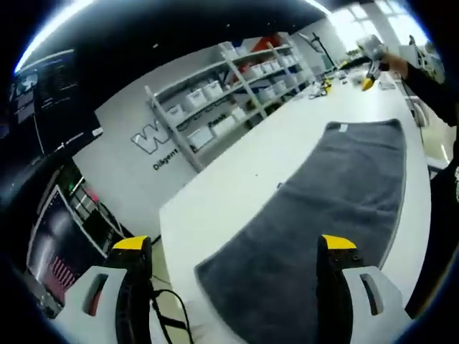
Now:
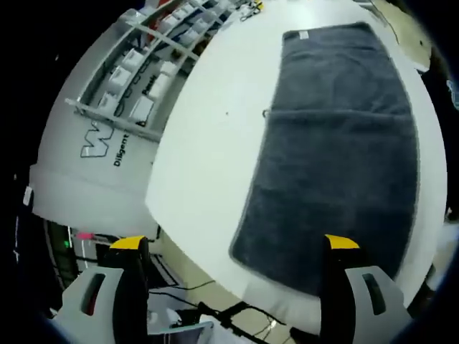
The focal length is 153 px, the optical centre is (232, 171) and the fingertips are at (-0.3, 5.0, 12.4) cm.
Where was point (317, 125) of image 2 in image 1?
[310, 204]
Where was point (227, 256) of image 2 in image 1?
[193, 269]
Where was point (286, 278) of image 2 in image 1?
[222, 308]
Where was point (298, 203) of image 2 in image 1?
[265, 255]
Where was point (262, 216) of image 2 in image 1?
[234, 254]
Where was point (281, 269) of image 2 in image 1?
[223, 298]
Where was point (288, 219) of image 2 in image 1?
[250, 264]
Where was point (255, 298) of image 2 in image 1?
[192, 312]
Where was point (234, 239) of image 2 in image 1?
[205, 261]
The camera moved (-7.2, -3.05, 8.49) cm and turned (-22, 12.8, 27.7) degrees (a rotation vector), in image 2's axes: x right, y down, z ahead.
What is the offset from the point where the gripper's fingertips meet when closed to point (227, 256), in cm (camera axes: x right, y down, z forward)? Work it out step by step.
Match in image 1: (193, 269)
Lens distortion: too large to triangulate
Depth ≈ 32.3 cm
Right of the camera ≈ -1.1 cm
Down from the camera ≈ 20.1 cm
Offset = (right, down, depth) - fingertips = (-1.1, 20.1, 32.3) - (-0.3, 5.0, 12.4) = (-0.8, 15.1, 19.9) cm
Would closing now pinch that exact spot? no
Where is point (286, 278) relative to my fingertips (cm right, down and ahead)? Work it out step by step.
Match in image 1: (222, 308)
Lens distortion: significant, but it mostly cancels in the depth
Without the rotation = (222, 308) rotated by (22, -12.8, -27.7) degrees = (233, 226)
Parallax in x = 233 - 286 = -53 px
Pixels from centre = 233 - 232 = 1 px
Depth = (focal length * move right - pixels from centre * move ahead) / parallax = (153 * (-7.2) - 1 * 8.49) / (-53) = (-1101.6 - 8.49) / (-53) = -1110.09 / (-53) = 20.9 cm
Right of the camera ≈ 9.6 cm
Down from the camera ≈ 19.0 cm
Offset = (right, down, depth) - fingertips = (9.6, 19.0, 20.9) - (-0.3, 5.0, 12.4) = (9.9, 14.0, 8.5) cm
Would closing now pinch that exact spot? no
